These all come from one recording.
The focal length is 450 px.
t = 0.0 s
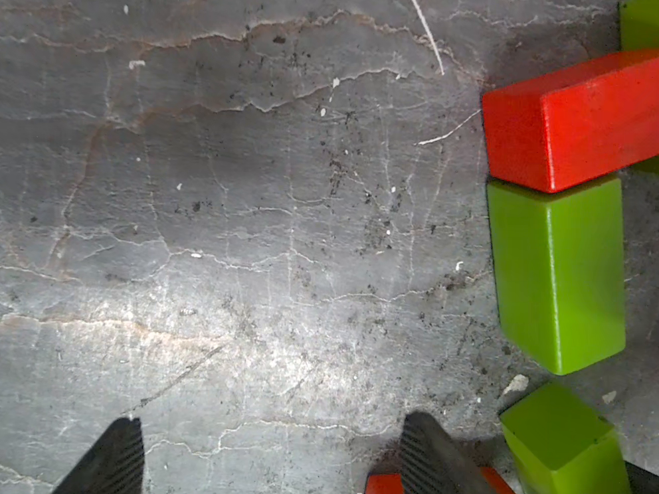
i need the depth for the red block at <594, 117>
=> ~144 mm
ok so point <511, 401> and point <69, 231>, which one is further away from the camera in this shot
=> point <511, 401>
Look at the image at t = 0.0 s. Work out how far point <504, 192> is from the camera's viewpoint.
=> ~162 mm
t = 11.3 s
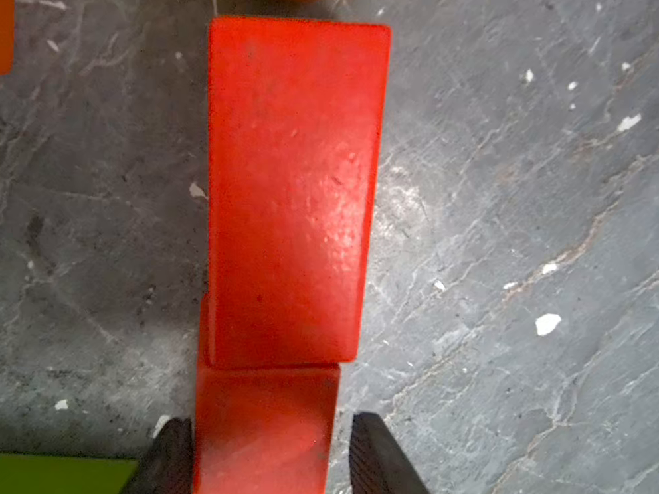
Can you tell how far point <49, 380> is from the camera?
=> ~110 mm
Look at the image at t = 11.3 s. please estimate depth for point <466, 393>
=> ~144 mm
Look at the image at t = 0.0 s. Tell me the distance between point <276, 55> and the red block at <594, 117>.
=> ~98 mm
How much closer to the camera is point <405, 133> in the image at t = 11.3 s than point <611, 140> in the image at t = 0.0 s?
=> 40 mm
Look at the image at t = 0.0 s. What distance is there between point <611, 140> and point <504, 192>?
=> ~33 mm
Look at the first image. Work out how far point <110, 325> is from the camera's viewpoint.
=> ~141 mm
